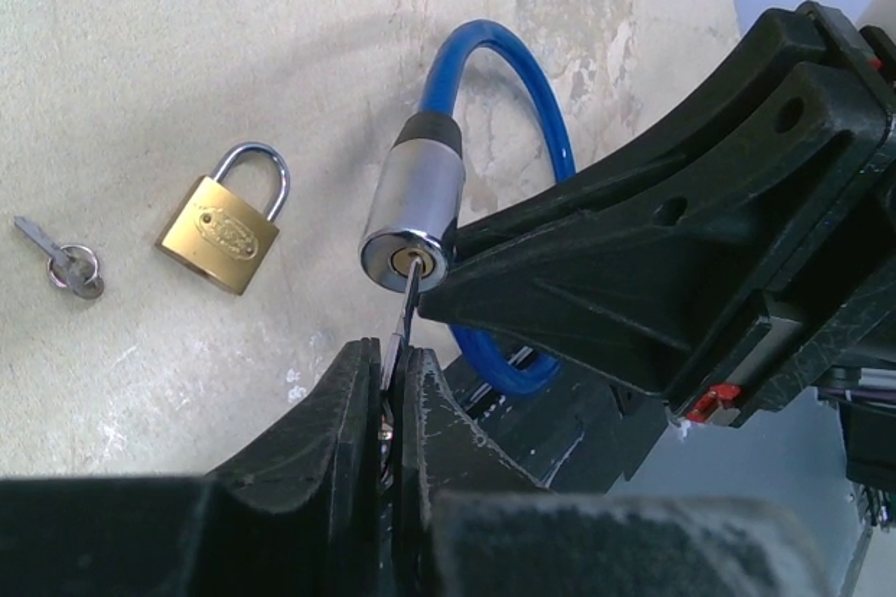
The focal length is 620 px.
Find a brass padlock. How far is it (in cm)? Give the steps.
Location: (220, 235)
Edge pixels: (195, 185), (274, 235)
Span in the image = √((274 − 195)² + (235 − 185)²) = 93 px
Actual span ≈ 3.5 cm
Distance = focal length × actual span / span in the image = 620 × 3.5 / 93 = 23.3 cm
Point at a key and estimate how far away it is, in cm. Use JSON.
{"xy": [71, 258], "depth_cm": 20.5}
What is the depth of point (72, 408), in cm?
20.7
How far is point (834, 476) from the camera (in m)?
0.72
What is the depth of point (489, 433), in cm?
34.0
